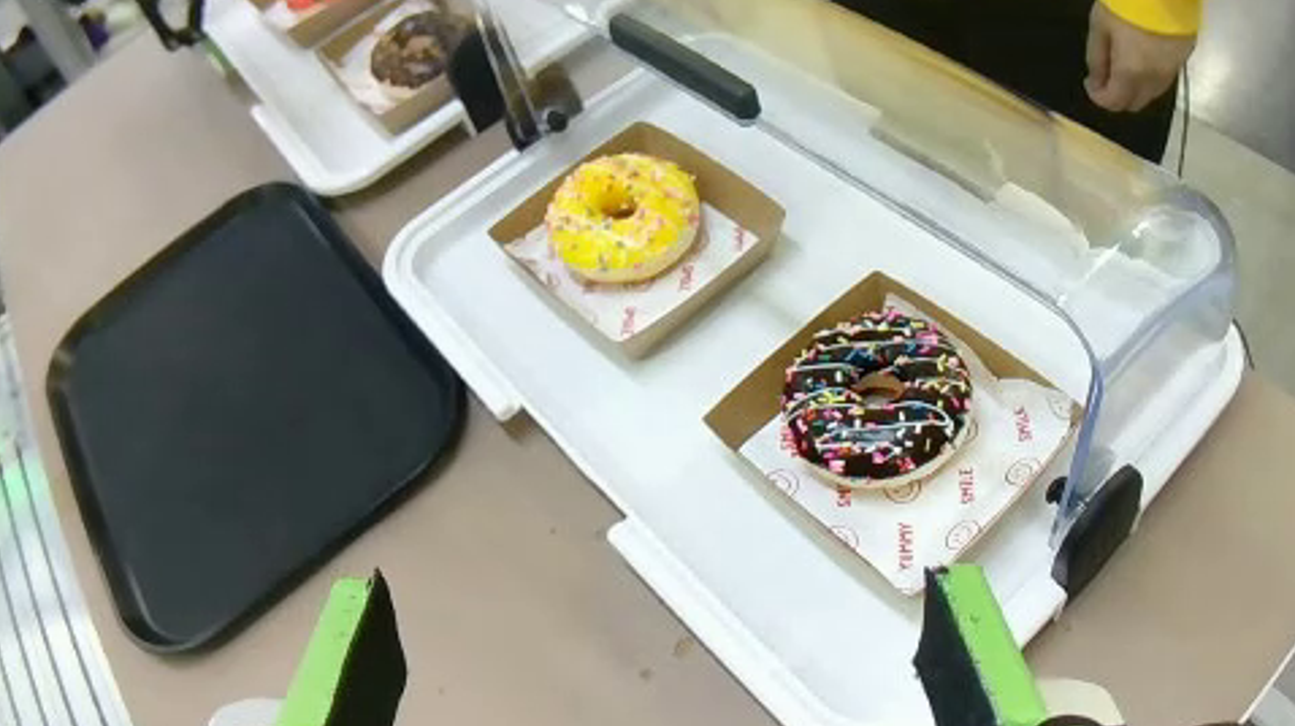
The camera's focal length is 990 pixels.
> Does the yellow donut measure less than 20 cm from side to side?
Yes.
> Please report the distance between the lens and the cardboard tray at (724,188). Use cm.
59.6
